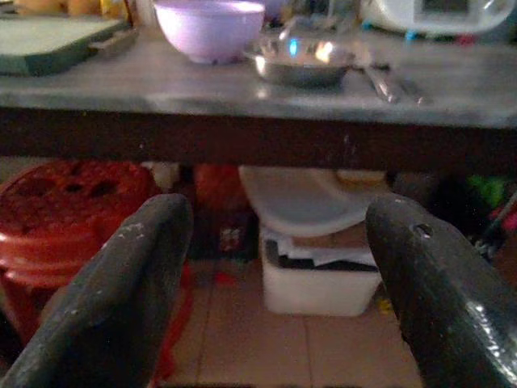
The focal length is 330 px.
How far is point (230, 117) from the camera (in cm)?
35.1
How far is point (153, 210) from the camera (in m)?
0.082
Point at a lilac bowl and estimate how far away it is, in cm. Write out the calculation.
Position in the image: (208, 28)
Opposite edges: (162, 31), (259, 31)
Size in pixels = 259 - 162 = 97 px
True size ≈ 11.8 cm
Depth = focal length · true size / size in pixels = 330 · 11.8 / 97 = 40.1 cm
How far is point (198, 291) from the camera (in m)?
0.947
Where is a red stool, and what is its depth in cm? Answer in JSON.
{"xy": [64, 218], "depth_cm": 51.9}
